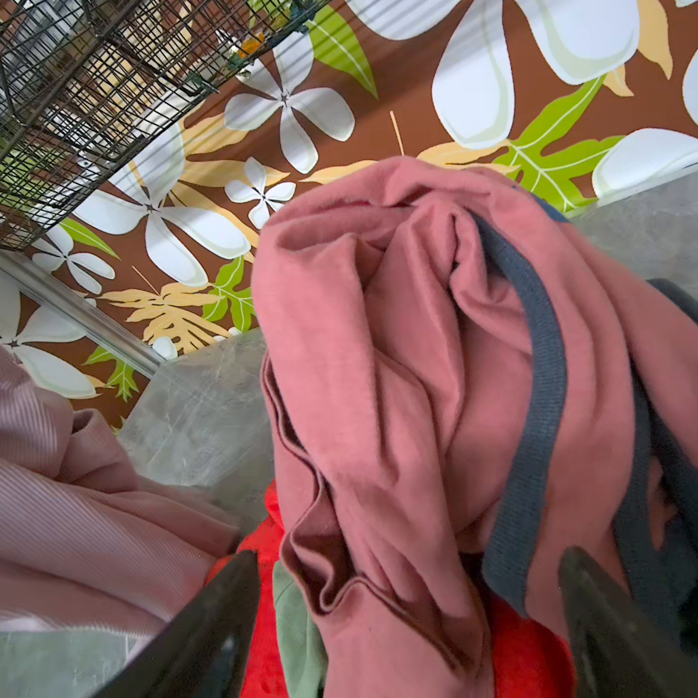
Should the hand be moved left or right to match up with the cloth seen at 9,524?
Left, no doubt.
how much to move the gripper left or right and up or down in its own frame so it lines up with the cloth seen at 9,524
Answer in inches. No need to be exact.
It's 9 inches left and 4 inches down.
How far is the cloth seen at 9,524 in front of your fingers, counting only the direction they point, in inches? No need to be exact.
I'd say 4 inches.
